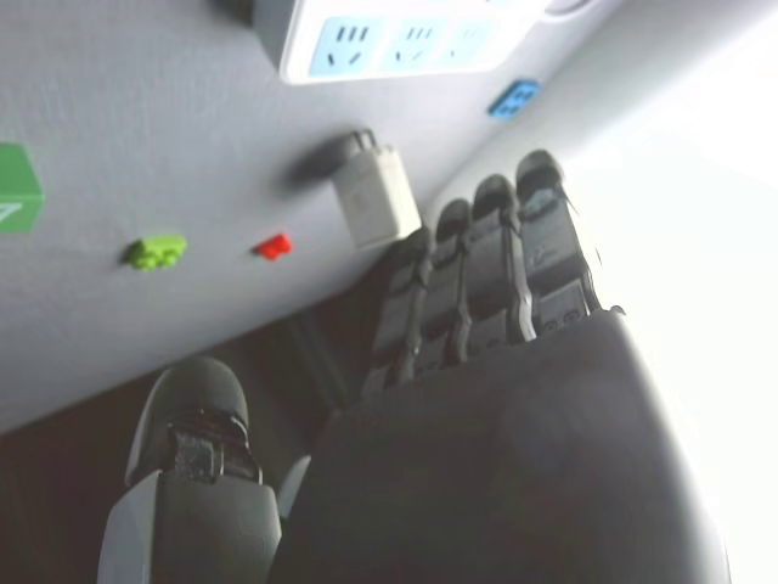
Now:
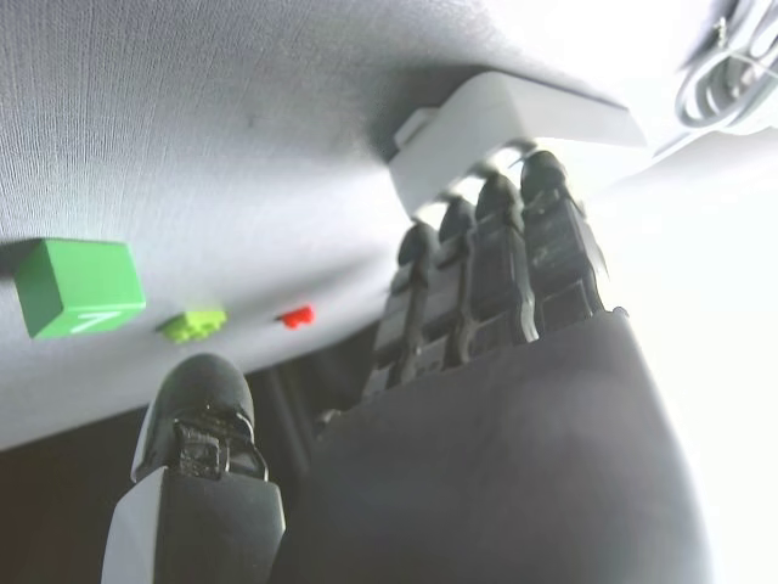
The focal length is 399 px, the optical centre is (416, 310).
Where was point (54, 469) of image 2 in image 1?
[102, 423]
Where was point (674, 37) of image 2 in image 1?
out of view
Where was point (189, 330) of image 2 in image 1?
[149, 256]
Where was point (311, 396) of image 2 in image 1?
[332, 339]
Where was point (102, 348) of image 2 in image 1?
[80, 283]
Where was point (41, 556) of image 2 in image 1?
[106, 497]
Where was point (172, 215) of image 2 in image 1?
[49, 109]
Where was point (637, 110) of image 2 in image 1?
out of view
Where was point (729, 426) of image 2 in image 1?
[748, 302]
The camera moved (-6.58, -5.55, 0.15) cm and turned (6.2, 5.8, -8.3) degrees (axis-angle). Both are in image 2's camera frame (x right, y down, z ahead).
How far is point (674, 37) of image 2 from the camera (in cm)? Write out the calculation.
Match in image 1: out of view, so can't triangulate
Estimated depth ~ 19.2 cm
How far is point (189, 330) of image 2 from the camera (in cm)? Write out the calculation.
Match in image 1: (149, 256)
Lens distortion: small
Without the rotation = (149, 256) rotated by (-6.2, -5.8, 8.3) degrees = (99, 254)
Shift in x = 99 - 189 = -90 px
Pixels from centre = 99 - 416 = -317 px
Depth = (focal length * move right - pixels from centre * move ahead) / shift = (399 * (-6.58) - (-317) * 0.15) / (-90) = (-2625.42 - (-47.55)) / (-90) = -2577.87 / (-90) = 28.6 cm
